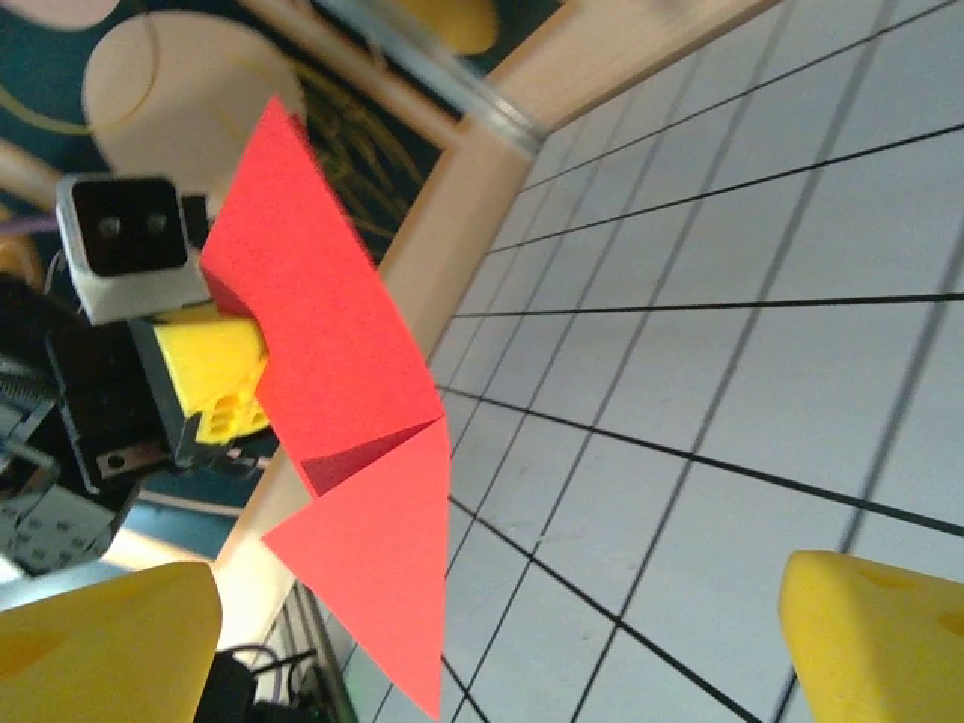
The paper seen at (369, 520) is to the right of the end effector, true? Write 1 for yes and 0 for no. 0
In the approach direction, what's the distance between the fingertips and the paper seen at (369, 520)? Still 2.9 inches.
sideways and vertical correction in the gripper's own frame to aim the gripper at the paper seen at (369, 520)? Go 1.4 inches to the left and 2.0 inches down.
